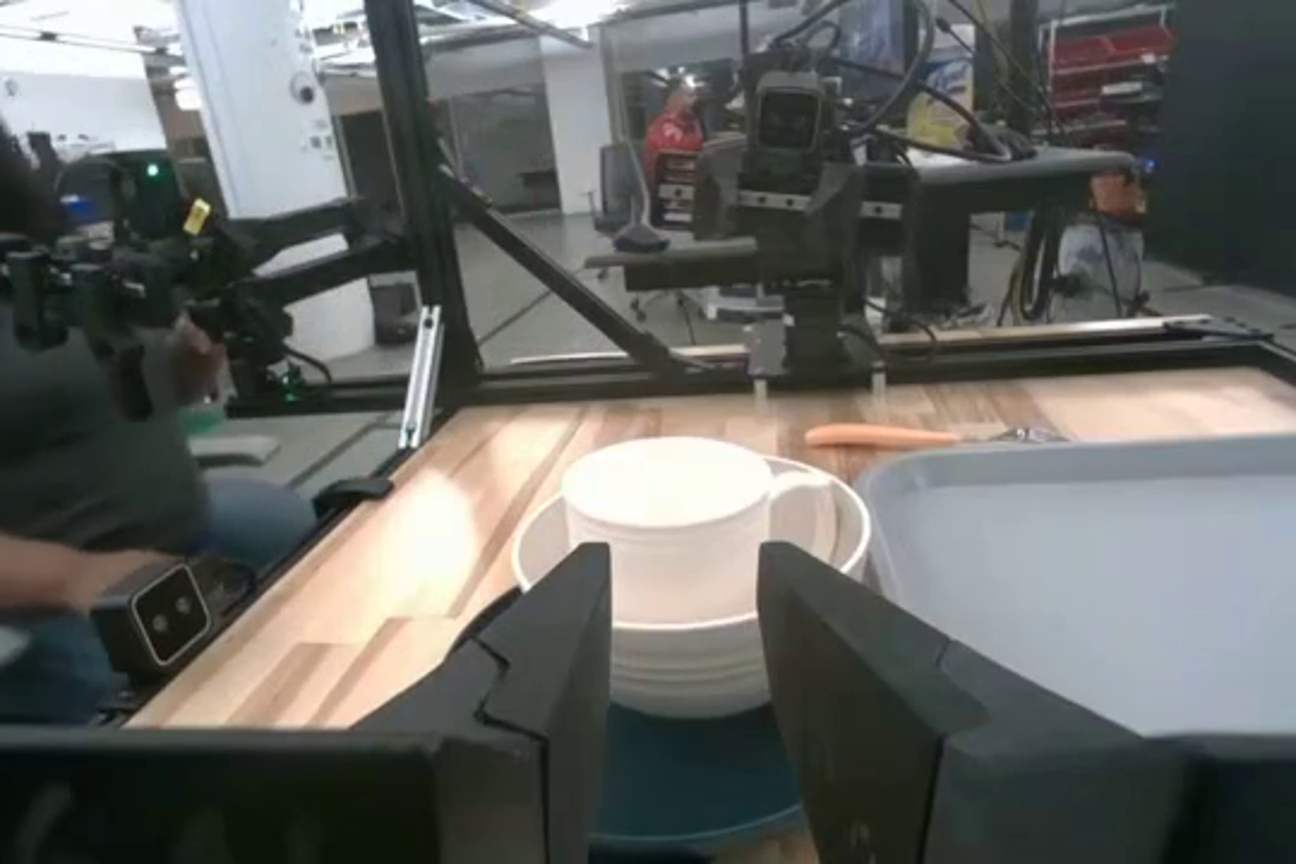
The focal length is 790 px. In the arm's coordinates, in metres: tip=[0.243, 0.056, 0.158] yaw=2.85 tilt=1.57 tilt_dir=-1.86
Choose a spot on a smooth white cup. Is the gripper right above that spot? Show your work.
Smooth white cup: at (680, 500)
Going straight down, the gripper lands: below the picture
Gap right in the picture ≈ 0.010 m
Gap up in the picture ≈ 0.177 m
Picture right, in the arm's axes = (cos(yaw), sin(yaw)) = (cos(2.85), sin(2.85)) = (-0.958, 0.287)
Picture up, in the arm's axes = (-sin(yaw), cos(yaw)) = (-0.287, -0.958)
Move = gap right × picture right + gap up × picture up = 0.010 × (-0.958, 0.287) + 0.177 × (-0.287, -0.958) = (-0.060, -0.167) m
Goal = tip + move = (0.243, 0.056) + (-0.060, -0.167) = (0.183, -0.111) m
Distance to move = √((-0.060)² + (-0.167)²) = 0.177 m
Lined up (within 0.02 m)? 0.177 ≥ 0.02, so no
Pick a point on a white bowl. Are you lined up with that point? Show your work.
White bowl: at (690, 670)
Going straight down, the gripper lands: below the picture
Gap right in the picture ≈ 0.009 m
Gap up in the picture ≈ 0.138 m
Picture right, in the arm's axes = (cos(yaw), sin(yaw)) = (cos(2.85), sin(2.85)) = (-0.958, 0.287)
Picture up, in the arm's axes = (-sin(yaw), cos(yaw)) = (-0.287, -0.958)
Move = gap right × picture right + gap up × picture up = 0.009 × (-0.958, 0.287) + 0.138 × (-0.287, -0.958) = (-0.048, -0.130) m
Goal = tip + move = (0.243, 0.056) + (-0.048, -0.130) = (0.195, -0.074) m
Distance to move = √((-0.048)² + (-0.130)²) = 0.139 m
Lined up (within 0.02 m)? 0.139 ≥ 0.02, so no
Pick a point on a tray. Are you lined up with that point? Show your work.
Tray: at (1148, 572)
Going straight down, the gripper lands: below the picture
Gap right in the picture ≈ 0.255 m
Gap up in the picture ≈ 0.257 m
Picture right, in the arm's axes = (cos(yaw), sin(yaw)) = (cos(2.85), sin(2.85)) = (-0.958, 0.287)
Picture up, in the arm's axes = (-sin(yaw), cos(yaw)) = (-0.287, -0.958)
Move = gap right × picture right + gap up × picture up = 0.255 × (-0.958, 0.287) + 0.257 × (-0.287, -0.958) = (-0.318, -0.173) m
Goal = tip + move = (0.243, 0.056) + (-0.318, -0.173) = (-0.075, -0.117) m
Distance to move = √((-0.318)² + (-0.173)²) = 0.362 m
Lined up (within 0.02 m)? 0.362 ≥ 0.02, so no
